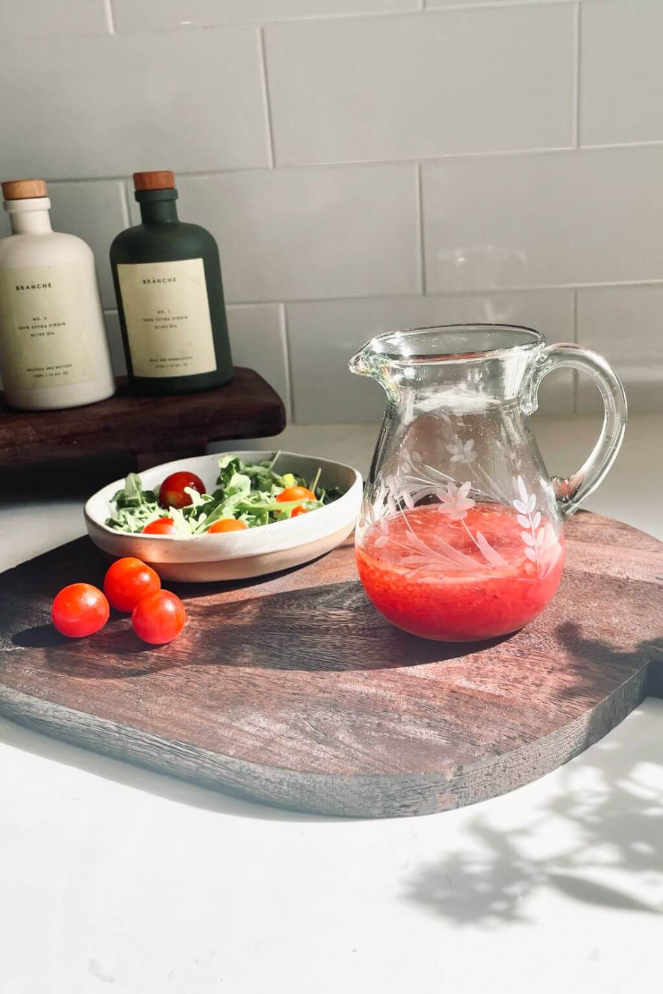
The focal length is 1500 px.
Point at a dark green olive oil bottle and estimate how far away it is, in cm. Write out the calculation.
Position in the image: (170, 296)
Edges: (150, 173), (184, 391)
Span in the image = √((184 − 150)² + (391 − 173)²) = 221 px
True span ≈ 16.7 cm
Depth = focal length × true span ÷ span in the image = 1500 × 16.7 ÷ 221 = 113.3 cm
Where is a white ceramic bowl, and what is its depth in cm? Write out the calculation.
Position in the image: (234, 545)
Edges: (92, 541), (357, 511)
Span in the image = √((357 − 92)² + (541 − 511)²) = 267 px
True span ≈ 16.3 cm
Depth = focal length × true span ÷ span in the image = 1500 × 16.3 ÷ 267 = 91.6 cm
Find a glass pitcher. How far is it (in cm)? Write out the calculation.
Position in the image: (469, 477)
Edges: (449, 638), (490, 325)
Span in the image = √((490 − 449)² + (638 − 325)²) = 316 px
True span ≈ 17.3 cm
Depth = focal length × true span ÷ span in the image = 1500 × 17.3 ÷ 316 = 82.1 cm
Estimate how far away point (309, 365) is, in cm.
128.9
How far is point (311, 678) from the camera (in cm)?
81.4
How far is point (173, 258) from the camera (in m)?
1.118
